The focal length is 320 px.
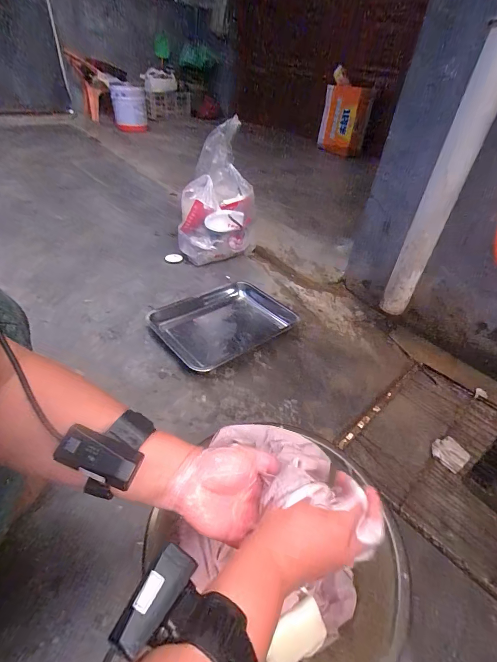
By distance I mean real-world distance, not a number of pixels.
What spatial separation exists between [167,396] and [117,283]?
1.712ft

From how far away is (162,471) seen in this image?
326 mm

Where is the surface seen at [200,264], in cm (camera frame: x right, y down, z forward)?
(-17.9, -24.6, 119.8)

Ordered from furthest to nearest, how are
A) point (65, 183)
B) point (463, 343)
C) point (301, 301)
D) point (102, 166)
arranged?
point (102, 166) > point (65, 183) > point (301, 301) > point (463, 343)

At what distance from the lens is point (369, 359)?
0.925 m

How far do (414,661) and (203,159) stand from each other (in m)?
1.266

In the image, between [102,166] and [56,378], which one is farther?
[102,166]

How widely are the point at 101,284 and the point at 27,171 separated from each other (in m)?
1.042

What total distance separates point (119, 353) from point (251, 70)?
242.0 cm

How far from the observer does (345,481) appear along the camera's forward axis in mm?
353

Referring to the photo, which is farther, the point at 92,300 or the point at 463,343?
the point at 92,300

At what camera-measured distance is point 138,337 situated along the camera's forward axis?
89.4cm

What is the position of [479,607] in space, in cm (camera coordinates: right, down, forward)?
(35.1, 42.1, 49.1)

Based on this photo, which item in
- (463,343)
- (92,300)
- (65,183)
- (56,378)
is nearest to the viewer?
(56,378)

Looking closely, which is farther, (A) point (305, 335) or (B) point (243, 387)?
(A) point (305, 335)

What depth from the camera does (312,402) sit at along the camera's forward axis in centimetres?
77.3

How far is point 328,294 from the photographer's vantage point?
44.13 inches

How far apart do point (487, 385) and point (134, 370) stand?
91.1 centimetres

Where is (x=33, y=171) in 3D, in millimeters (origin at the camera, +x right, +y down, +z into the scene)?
(-1073, -796, 1610)

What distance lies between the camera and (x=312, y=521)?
30.0 centimetres

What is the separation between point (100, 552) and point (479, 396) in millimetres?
891

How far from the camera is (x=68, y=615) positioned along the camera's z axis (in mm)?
450

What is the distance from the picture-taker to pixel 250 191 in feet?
3.842
